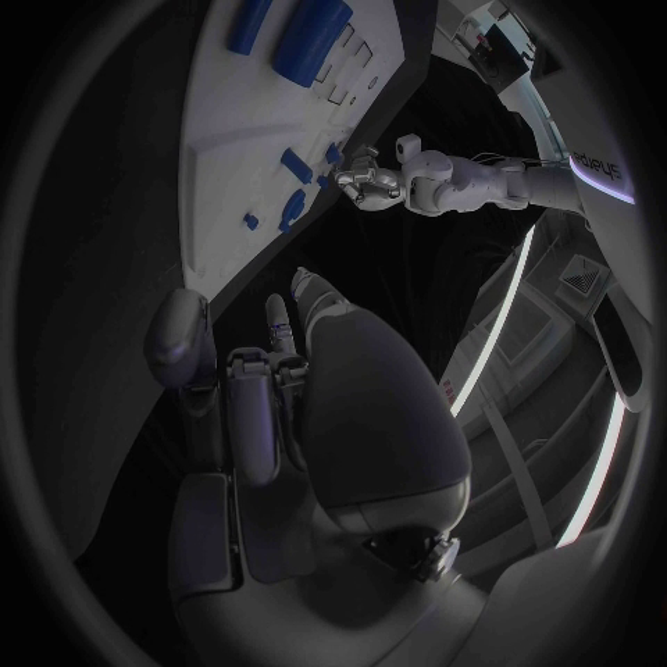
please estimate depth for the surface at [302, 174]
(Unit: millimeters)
About 171mm

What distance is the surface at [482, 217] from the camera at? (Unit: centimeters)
About 87.2cm

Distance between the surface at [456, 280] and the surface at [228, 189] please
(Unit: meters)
About 1.144m

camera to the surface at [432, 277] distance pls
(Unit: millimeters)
About 843mm

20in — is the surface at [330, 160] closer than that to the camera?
Yes

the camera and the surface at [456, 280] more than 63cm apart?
Yes

